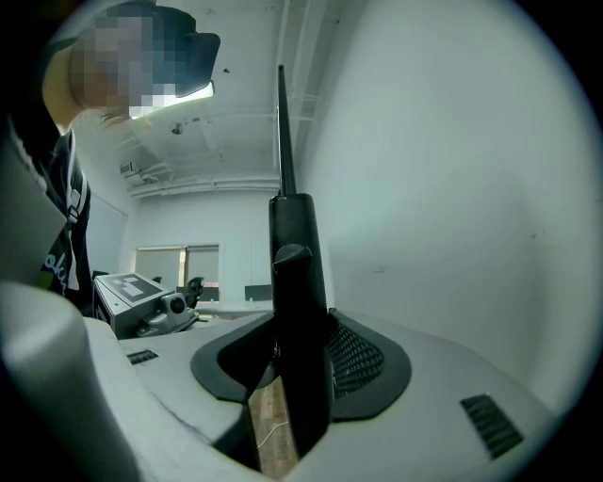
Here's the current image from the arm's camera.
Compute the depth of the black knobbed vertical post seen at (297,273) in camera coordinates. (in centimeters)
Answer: 9.5
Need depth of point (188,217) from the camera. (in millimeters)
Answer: 2176
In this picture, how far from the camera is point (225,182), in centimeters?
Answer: 216.3
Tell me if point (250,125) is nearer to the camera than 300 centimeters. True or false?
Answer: true
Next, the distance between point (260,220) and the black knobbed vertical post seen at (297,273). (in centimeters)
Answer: 242.1
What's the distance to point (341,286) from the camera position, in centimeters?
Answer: 116.6
